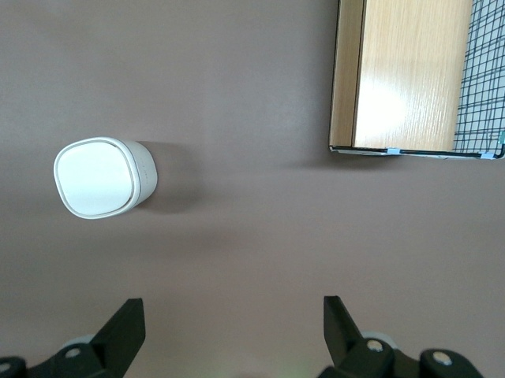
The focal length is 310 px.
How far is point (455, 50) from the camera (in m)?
0.44
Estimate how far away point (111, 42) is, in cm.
56.9
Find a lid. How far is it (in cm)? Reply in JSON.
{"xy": [91, 169], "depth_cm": 48.7}
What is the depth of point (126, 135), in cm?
60.0
